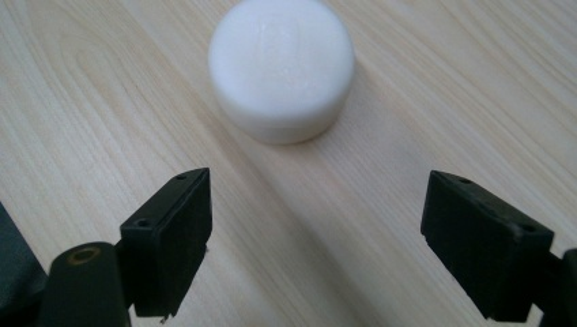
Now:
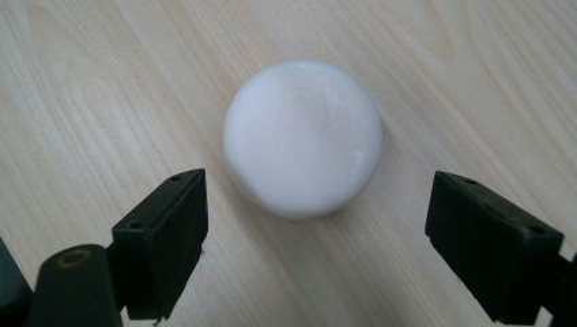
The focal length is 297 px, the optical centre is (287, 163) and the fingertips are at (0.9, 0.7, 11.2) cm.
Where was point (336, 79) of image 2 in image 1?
[306, 5]
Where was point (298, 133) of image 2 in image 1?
[275, 51]
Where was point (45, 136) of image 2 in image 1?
[46, 109]
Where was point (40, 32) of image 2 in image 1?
[35, 10]
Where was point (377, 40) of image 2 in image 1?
out of view
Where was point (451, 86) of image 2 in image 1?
[416, 26]
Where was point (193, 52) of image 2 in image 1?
[178, 16]
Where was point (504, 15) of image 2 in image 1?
out of view
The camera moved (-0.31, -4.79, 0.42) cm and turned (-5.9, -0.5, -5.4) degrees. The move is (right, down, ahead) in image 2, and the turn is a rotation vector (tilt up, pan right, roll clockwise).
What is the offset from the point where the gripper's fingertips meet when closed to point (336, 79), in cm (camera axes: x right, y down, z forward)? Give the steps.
In image 1: (306, 5)
Lens distortion: small
Without the rotation = (306, 5) rotated by (5.9, 0.5, 5.4) degrees = (327, -34)
Shift in y = -34 − 79 = -113 px
Pixels from centre = -34 − 163 = -197 px
Depth = (focal length × move down − pixels from centre × move ahead) / shift = (297 × (-4.79) − (-197) × 0.42) / (-113) = (-1422.63 − (-82.74)) / (-113) = -1339.89 / (-113) = 11.9 cm
Right of the camera = (x − centre x) × depth / focal length = (336 − 287) × 11.9 / 297 = 2.0 cm
Down from the camera = (y − centre y) × depth / focal length = (79 − 163) × 11.9 / 297 = -3.4 cm
From the fingertips = (right, down, depth) − fingertips = (2.0, -3.4, 11.9) − (0.9, 0.7, 11.2) = (1.1, -4.1, 0.7) cm
Would closing now pinch that exact spot? no
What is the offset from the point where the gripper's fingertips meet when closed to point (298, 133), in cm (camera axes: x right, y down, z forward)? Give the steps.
In image 1: (275, 51)
Lens distortion: small
Without the rotation = (275, 51) rotated by (5.9, 0.5, 5.4) degrees = (290, 14)
Shift in y = 14 − 133 = -119 px
Pixels from centre = 14 − 163 = -149 px
Depth = (focal length × move down − pixels from centre × move ahead) / shift = (297 × (-4.79) − (-149) × 0.42) / (-119) = (-1422.63 − (-62.58)) / (-119) = -1360.05 / (-119) = 11.4 cm
Right of the camera = (x − centre x) × depth / focal length = (298 − 287) × 11.4 / 297 = 0.4 cm
Down from the camera = (y − centre y) × depth / focal length = (133 − 163) × 11.4 / 297 = -1.2 cm
From the fingertips = (right, down, depth) − fingertips = (0.4, -1.2, 11.4) − (0.9, 0.7, 11.2) = (-0.5, -1.9, 0.2) cm
Would closing now pinch that exact spot? maybe
